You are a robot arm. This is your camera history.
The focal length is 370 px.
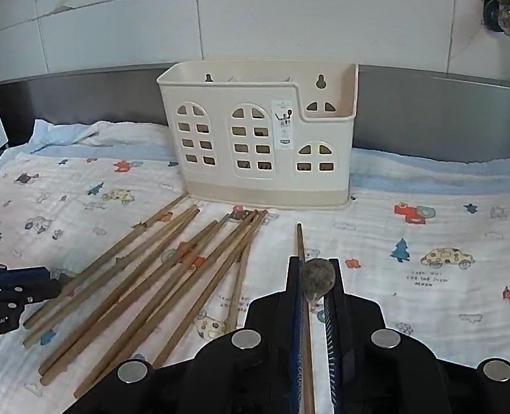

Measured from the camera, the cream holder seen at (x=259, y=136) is 34.1 cm away.
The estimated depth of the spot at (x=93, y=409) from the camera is 5.6 cm.
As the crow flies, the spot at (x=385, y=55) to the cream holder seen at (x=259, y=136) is 20.5 cm.
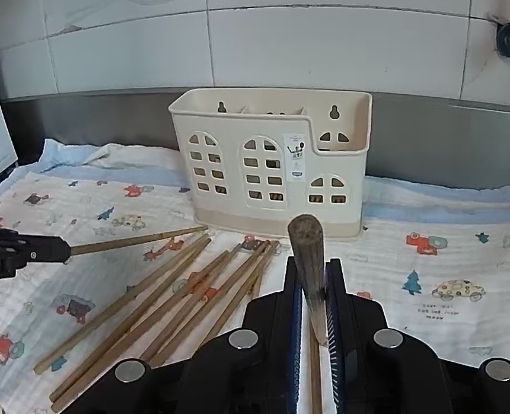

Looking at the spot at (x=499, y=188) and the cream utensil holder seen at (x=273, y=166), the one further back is the spot at (x=499, y=188).
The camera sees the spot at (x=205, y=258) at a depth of 37.6 cm.
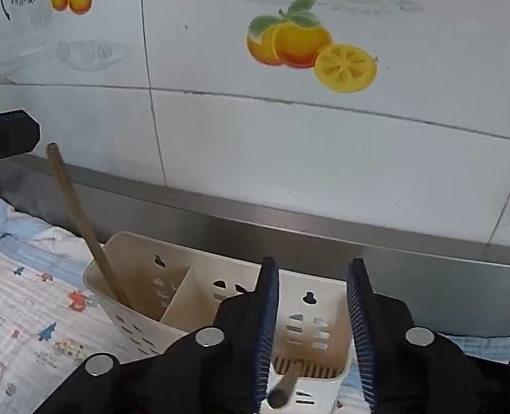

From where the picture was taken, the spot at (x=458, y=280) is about 29.2 cm away.
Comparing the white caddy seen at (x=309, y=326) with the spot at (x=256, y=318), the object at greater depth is the white caddy seen at (x=309, y=326).
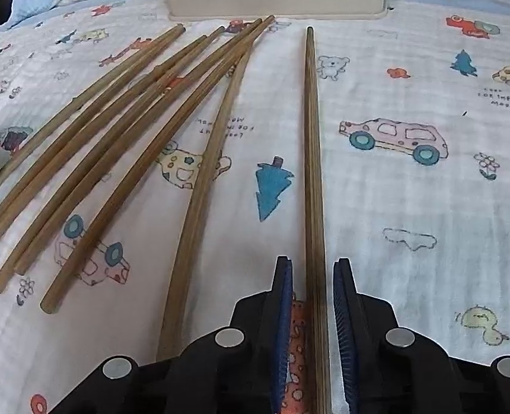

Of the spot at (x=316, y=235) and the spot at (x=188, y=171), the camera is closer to the spot at (x=316, y=235).
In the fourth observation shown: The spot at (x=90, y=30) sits 31.9 cm from the camera.
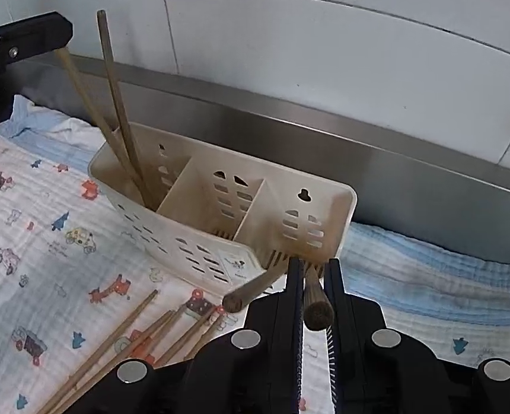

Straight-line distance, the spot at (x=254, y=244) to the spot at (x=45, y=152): 38.0 cm.
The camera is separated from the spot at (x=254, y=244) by 27.7 cm.
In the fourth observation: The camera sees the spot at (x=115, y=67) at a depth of 26.0 cm.
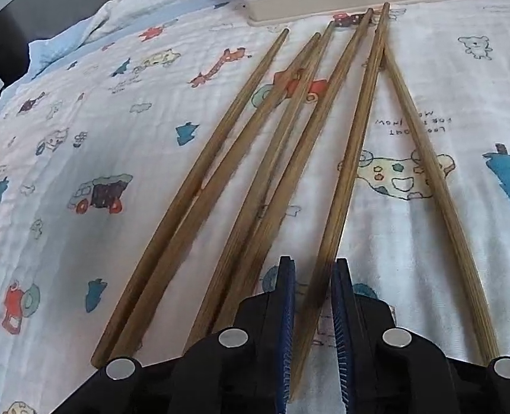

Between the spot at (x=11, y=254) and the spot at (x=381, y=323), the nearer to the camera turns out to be the spot at (x=381, y=323).
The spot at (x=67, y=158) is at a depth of 25.4 cm.
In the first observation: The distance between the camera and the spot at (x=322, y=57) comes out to 42.9 cm.
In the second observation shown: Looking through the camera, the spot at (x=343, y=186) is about 33.8 cm away.
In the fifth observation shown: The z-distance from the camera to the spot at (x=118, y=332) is 32.9 cm.
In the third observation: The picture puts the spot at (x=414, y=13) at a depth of 20.1 cm.
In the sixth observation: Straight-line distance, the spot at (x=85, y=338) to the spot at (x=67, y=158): 15.0 cm.
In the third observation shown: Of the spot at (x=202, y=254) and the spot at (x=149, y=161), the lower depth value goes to the spot at (x=202, y=254).
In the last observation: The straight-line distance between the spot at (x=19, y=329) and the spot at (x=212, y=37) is 25.7 cm.
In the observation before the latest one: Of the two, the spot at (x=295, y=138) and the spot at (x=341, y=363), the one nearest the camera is the spot at (x=341, y=363).
